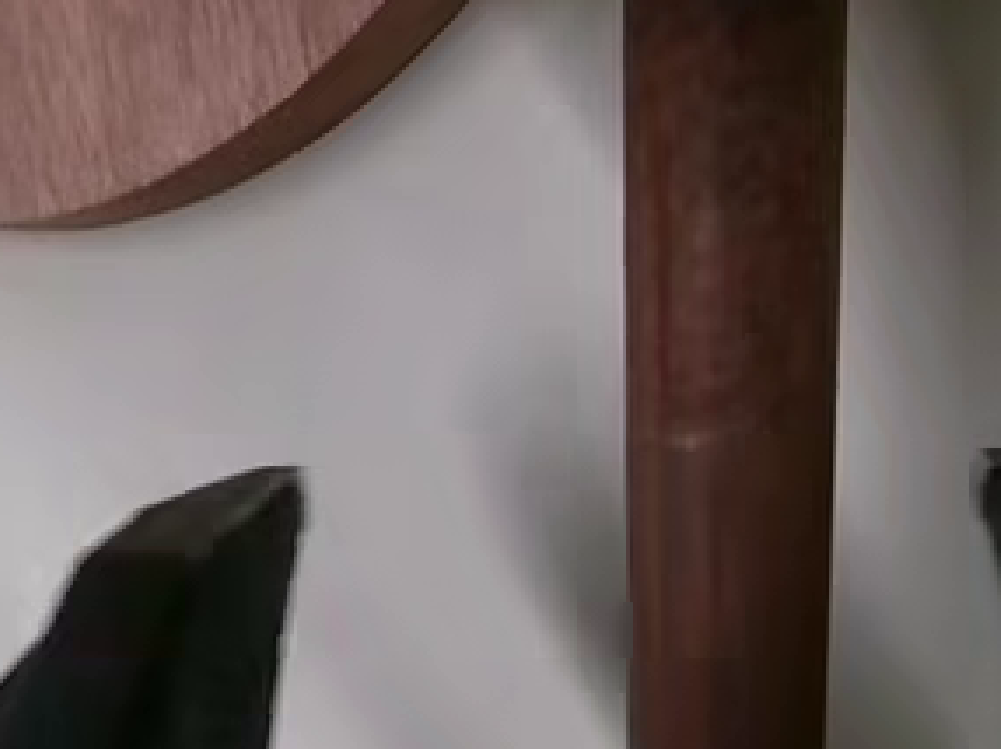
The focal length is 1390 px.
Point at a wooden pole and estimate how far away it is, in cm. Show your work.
Pixel: (736, 558)
Edge pixels: (631, 551), (831, 551)
Apparent size = 831 - 631 = 200 px
Physical size ≈ 1.2 cm
Distance = focal length × physical size / apparent size = 1390 × 1.2 / 200 = 8.3 cm
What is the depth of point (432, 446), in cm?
13.5
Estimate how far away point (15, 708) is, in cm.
6.8
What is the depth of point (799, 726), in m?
0.083
